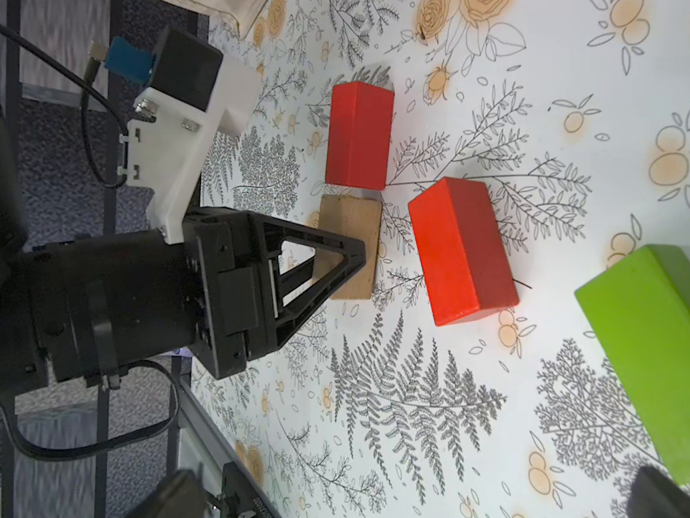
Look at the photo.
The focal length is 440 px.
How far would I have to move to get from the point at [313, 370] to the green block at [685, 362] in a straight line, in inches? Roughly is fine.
about 11in
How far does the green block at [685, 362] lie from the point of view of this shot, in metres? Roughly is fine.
about 0.11m
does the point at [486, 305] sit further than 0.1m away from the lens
yes
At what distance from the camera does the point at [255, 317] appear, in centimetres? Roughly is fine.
about 21cm
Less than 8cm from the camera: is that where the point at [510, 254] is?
no
